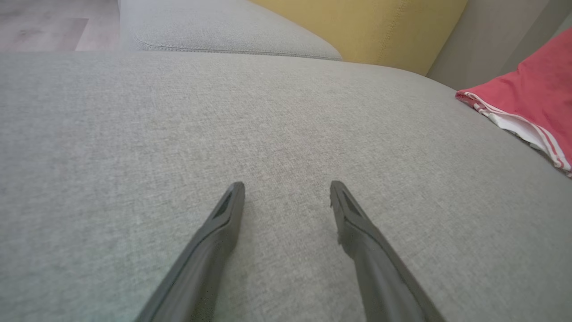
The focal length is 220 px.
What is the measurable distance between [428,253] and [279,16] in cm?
82.9

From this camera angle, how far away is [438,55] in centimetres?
70.6

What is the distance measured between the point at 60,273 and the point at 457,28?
95.9cm

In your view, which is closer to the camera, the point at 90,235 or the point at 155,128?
the point at 90,235

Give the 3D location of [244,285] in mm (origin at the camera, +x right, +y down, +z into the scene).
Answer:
(-16, 44, 83)

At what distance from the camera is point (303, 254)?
0.097 m

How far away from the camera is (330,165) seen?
5.53 inches

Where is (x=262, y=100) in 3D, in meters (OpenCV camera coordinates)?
(-0.020, -0.060, 0.183)

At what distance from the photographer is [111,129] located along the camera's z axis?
4.84 inches

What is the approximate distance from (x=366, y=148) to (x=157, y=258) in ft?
0.479

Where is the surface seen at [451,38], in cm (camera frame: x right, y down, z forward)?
(52.0, -42.4, 66.5)

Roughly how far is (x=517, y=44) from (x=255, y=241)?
0.860m

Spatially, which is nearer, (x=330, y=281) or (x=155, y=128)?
(x=330, y=281)

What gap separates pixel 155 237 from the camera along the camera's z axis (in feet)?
0.286

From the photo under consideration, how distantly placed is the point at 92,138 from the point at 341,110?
182 millimetres

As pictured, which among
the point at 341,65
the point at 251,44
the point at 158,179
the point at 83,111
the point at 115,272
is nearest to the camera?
the point at 115,272

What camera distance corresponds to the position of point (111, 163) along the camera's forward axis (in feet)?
0.350

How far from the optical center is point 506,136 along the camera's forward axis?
278mm

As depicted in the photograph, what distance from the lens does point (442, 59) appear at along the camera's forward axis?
0.699 meters

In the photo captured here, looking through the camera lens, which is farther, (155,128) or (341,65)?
(341,65)

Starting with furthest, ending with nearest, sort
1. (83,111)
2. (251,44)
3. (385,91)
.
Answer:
(251,44) → (385,91) → (83,111)

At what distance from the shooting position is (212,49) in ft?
1.465

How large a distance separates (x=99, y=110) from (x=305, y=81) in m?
0.183
